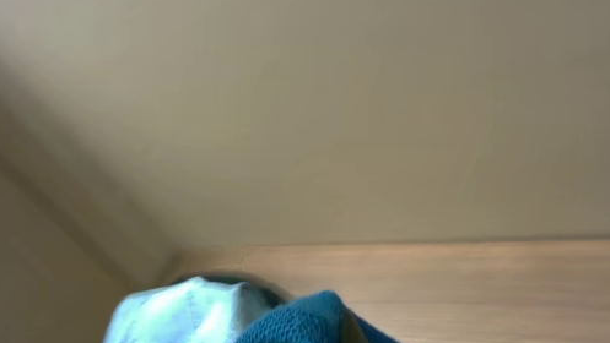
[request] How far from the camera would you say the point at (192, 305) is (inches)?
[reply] 20 inches
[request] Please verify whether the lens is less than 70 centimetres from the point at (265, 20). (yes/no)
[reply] yes
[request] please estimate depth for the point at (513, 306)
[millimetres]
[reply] 425 millimetres
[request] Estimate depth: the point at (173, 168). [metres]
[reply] 0.67 metres
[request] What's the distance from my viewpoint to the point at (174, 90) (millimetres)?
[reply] 530 millimetres
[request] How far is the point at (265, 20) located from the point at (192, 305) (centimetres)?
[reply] 36 centimetres
